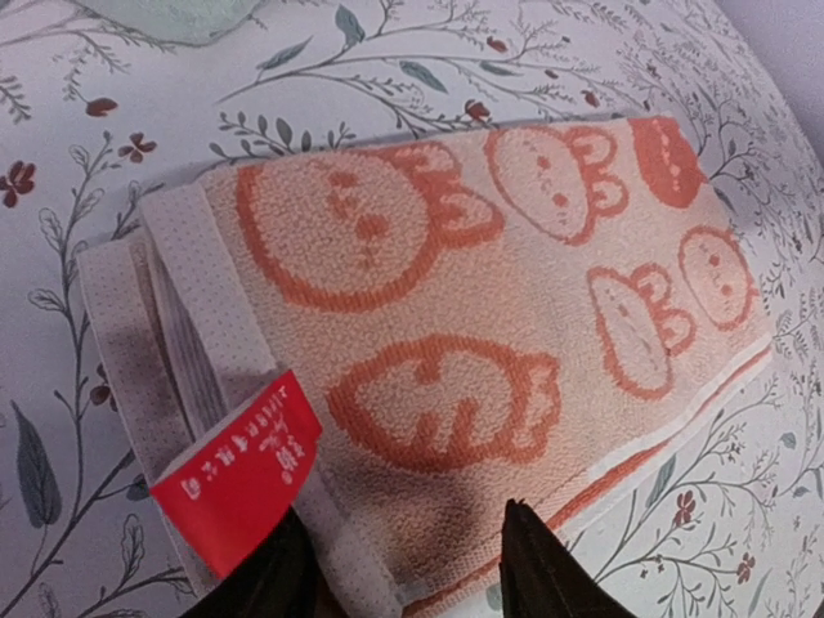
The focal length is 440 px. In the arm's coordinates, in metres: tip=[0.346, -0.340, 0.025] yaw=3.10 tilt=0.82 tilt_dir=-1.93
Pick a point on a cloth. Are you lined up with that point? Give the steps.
Cloth: pixel (516, 309)
Spot straight below the gripper: (404, 521)
Gap right in the image ≈ 0.032 m
Gap up in the image ≈ 0.056 m
Image right, in the arm's axes = (cos(yaw), sin(yaw)) = (cos(3.10), sin(3.10)) = (-0.999, 0.042)
Image up, in the arm's axes = (-sin(yaw), cos(yaw)) = (-0.042, -0.999)
Move = gap right × image right + gap up × image up = 0.032 × (-0.999, 0.042) + 0.056 × (-0.042, -0.999) = (-0.034, -0.055) m
New position = tip + move = (0.346, -0.340) + (-0.034, -0.055) = (0.312, -0.395) m
Distance to move = √((-0.034)² + (-0.055)²) = 0.065 m
Lined up (within 0.02 m)? 0.065 ≥ 0.02, so no
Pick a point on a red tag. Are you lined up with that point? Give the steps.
Red tag: pixel (233, 489)
Spot straight below the gripper: (404, 521)
Gap right in the image ≈ -0.039 m
Gap up in the image ≈ 0.011 m
Image right, in the arm's axes = (cos(yaw), sin(yaw)) = (cos(3.10), sin(3.10)) = (-0.999, 0.042)
Image up, in the arm's axes = (-sin(yaw), cos(yaw)) = (-0.042, -0.999)
Move = gap right × image right + gap up × image up = -0.039 × (-0.999, 0.042) + 0.011 × (-0.042, -0.999) = (0.038, -0.013) m
New position = tip + move = (0.346, -0.340) + (0.038, -0.013) = (0.384, -0.353) m
Distance to move = √(0.038² + (-0.013)²) = 0.040 m
Lined up (within 0.02 m)? 0.040 ≥ 0.02, so no
